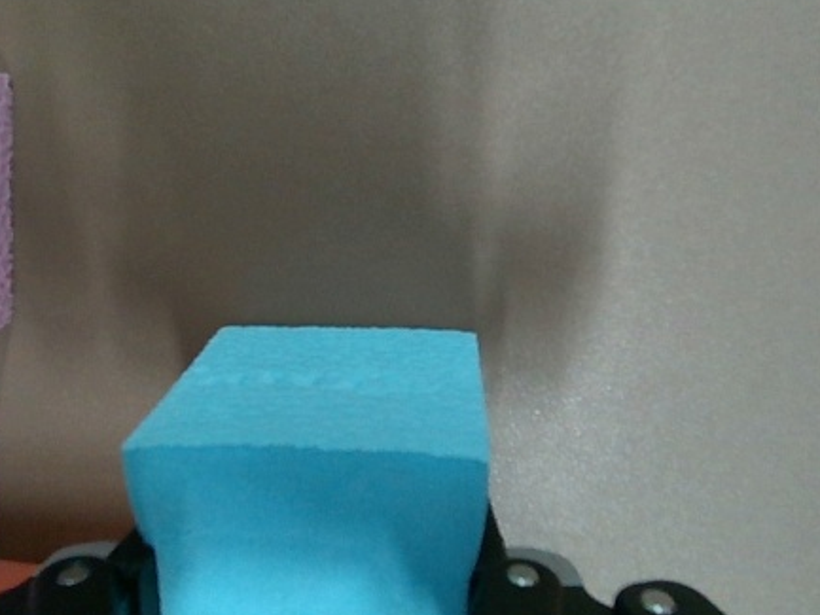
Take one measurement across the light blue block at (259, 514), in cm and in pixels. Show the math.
Physical size ≈ 5.7 cm
Edges: (135, 514), (485, 514)
Size in the image = 485 - 135 = 350 px
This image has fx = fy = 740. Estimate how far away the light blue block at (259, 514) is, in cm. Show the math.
Depth = focal length · physical size / size in the image = 740 · 5.7 / 350 = 12.1 cm
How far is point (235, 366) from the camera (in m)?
0.145
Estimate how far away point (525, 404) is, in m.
0.171
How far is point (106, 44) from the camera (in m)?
0.160
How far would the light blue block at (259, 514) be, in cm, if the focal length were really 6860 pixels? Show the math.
Depth = focal length · physical size / size in the image = 6860 · 5.7 / 350 = 111.7 cm
